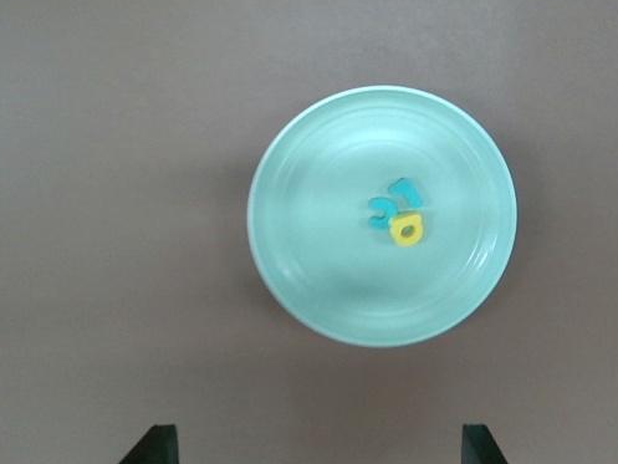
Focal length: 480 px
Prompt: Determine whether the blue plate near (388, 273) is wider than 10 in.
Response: no

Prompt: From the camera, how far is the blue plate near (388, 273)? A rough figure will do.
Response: About 0.39 m.

